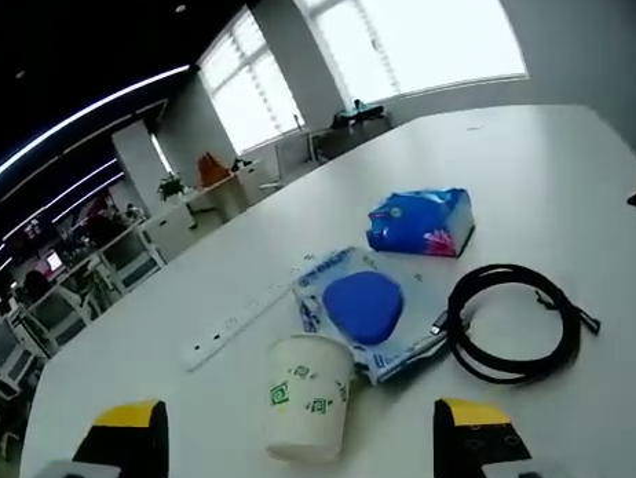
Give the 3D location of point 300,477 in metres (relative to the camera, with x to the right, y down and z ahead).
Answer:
(-0.012, 0.182, 0.169)

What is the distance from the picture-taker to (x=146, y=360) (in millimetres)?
398

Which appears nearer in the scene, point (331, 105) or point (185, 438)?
point (185, 438)

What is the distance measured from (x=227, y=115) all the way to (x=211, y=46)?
130.0cm

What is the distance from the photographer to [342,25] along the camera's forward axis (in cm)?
245.0

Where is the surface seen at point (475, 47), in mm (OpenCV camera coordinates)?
(1255, -1567, 1701)

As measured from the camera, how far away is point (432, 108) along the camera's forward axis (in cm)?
227.2

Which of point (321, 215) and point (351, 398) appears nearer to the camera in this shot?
point (351, 398)

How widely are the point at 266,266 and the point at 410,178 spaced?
403mm

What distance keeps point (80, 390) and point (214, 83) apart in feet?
16.651

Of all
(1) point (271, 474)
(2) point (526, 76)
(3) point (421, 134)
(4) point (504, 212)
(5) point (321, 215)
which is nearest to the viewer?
(1) point (271, 474)

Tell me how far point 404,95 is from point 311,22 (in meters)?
1.409

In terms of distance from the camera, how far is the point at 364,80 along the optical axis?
2700 millimetres

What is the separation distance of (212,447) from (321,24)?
3538mm

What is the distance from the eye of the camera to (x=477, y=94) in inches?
74.43

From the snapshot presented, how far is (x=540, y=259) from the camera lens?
0.871ft

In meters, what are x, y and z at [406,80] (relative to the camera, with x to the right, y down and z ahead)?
(0.831, -1.502, 2.361)

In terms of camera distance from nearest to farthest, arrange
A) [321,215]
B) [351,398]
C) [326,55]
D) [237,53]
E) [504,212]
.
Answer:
1. [351,398]
2. [504,212]
3. [321,215]
4. [326,55]
5. [237,53]

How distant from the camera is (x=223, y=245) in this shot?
2.619 ft

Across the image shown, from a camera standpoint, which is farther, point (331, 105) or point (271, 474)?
point (331, 105)

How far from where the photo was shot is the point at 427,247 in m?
0.363

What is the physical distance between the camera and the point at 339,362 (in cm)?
21.1

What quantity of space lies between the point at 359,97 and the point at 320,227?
2739 mm
